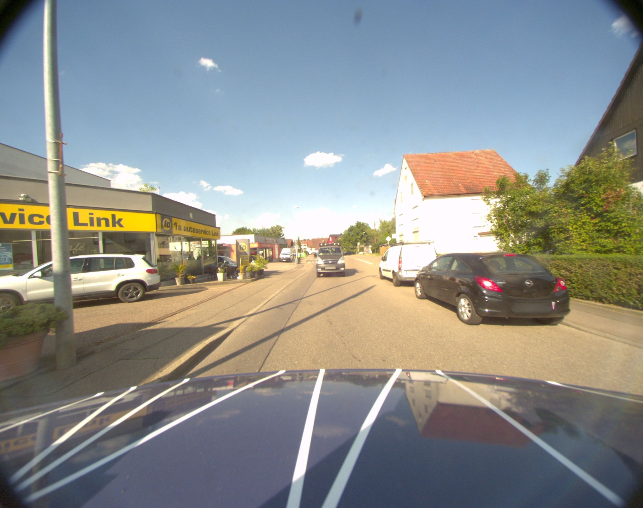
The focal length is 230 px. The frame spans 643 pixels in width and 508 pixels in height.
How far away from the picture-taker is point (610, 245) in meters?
5.62

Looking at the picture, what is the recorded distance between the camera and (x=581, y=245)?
623cm

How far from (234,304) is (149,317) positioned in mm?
2226

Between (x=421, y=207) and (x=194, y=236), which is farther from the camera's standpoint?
(x=421, y=207)

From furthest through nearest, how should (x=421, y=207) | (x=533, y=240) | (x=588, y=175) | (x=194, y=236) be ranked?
(x=421, y=207) > (x=194, y=236) > (x=533, y=240) > (x=588, y=175)

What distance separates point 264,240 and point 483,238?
31804 mm

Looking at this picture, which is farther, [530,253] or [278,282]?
[278,282]

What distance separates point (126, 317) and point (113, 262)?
7.79ft

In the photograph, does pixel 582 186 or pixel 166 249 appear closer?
pixel 582 186

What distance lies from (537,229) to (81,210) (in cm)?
1582

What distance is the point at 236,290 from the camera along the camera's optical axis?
1046cm

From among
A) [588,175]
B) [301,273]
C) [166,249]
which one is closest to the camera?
[588,175]

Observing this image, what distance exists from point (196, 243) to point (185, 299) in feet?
27.3

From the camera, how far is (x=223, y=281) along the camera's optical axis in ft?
38.9

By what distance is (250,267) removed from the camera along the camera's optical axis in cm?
1356

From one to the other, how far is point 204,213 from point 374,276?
11.4 m

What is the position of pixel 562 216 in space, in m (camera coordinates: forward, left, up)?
(6.54, -6.95, 1.16)

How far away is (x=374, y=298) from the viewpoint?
7764 millimetres

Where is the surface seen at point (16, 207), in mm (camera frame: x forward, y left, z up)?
(7230, 9817, 1566)

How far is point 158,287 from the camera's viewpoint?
828 centimetres

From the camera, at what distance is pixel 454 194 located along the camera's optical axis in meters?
22.3

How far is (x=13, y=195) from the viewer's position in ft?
24.0

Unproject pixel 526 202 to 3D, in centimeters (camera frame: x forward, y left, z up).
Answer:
(751, -677, 178)
